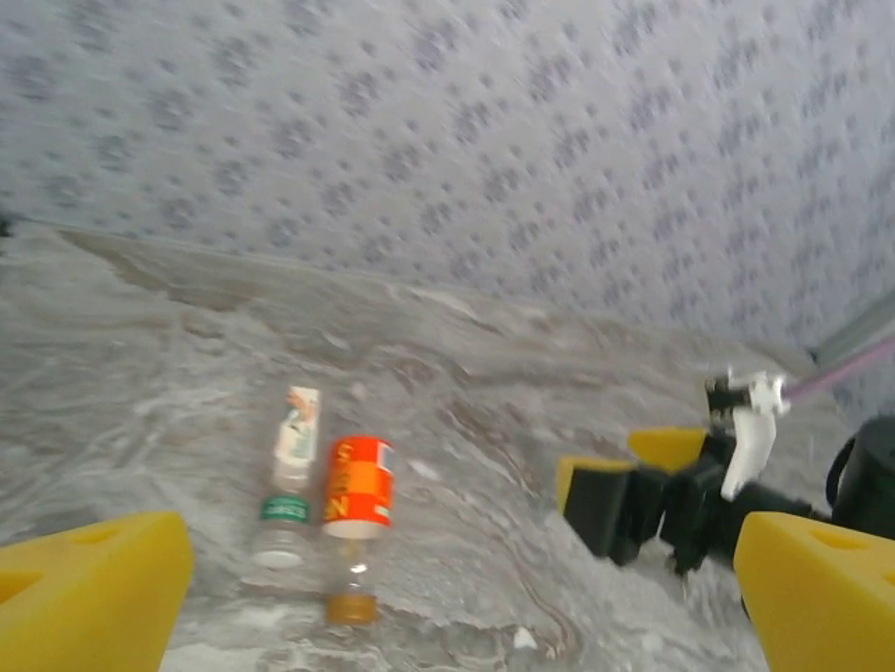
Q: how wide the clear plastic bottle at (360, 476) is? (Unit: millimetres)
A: about 51 mm
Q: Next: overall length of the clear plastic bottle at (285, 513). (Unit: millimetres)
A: about 156 mm
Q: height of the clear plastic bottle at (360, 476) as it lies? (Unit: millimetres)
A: about 62 mm
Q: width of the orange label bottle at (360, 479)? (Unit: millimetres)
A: about 54 mm
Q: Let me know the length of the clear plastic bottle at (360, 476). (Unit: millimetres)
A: about 151 mm
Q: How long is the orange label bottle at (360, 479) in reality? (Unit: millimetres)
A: about 86 mm
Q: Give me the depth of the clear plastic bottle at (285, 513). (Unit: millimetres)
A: about 446 mm
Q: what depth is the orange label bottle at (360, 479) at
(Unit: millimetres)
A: about 471 mm
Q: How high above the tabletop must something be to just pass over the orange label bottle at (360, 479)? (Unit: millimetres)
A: about 62 mm
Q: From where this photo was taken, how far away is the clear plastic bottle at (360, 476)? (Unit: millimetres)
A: about 471 mm
